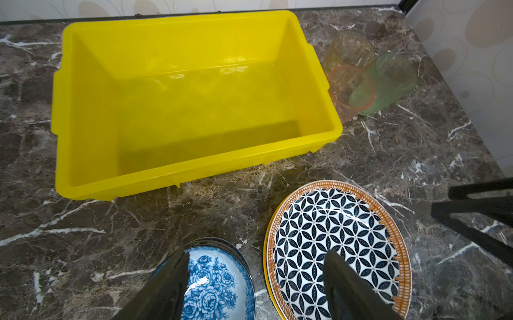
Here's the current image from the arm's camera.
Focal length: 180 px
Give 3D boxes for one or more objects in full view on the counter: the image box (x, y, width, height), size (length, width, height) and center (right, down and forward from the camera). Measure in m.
1. yellow plastic bin: [52, 11, 290, 189], [0.367, 0.247, 0.100], [-0.081, -0.089, 0.303] m

